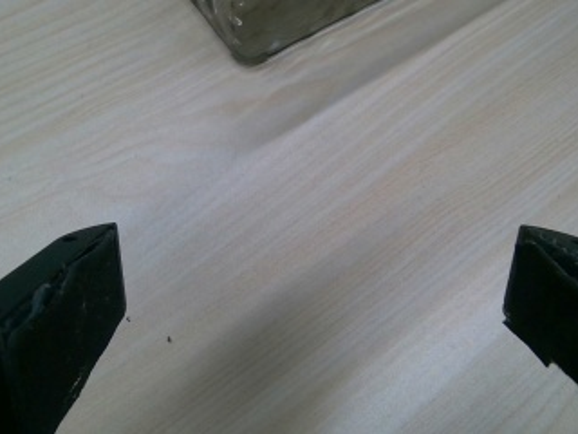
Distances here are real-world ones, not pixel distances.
Q1. Give me the direct distance from the spot at pixel (109,190) to the spot at pixel (329,53). Tell me briefly.
A1. Looks like 12.2 cm.

Q2. Find the distance between the spot at pixel (262,40) and the camera. Tell me briefly.
A2. Looks like 17.9 cm.

Q3. Identify the one closer to the camera: the spot at pixel (273,187) or the spot at pixel (372,35). Tell me briefly.
A3. Going with the spot at pixel (273,187).

Q4. how far apart the spot at pixel (273,187) and the spot at pixel (262,40)
Tell me briefly.
A4. That's roughly 6.9 cm.

